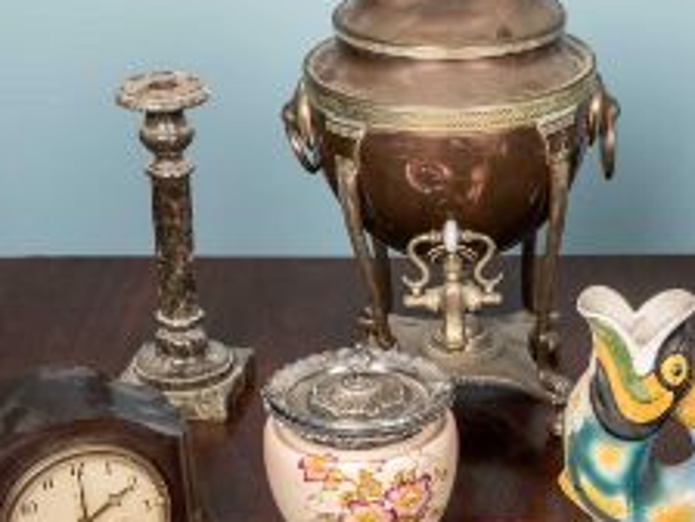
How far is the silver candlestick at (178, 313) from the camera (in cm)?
164.0
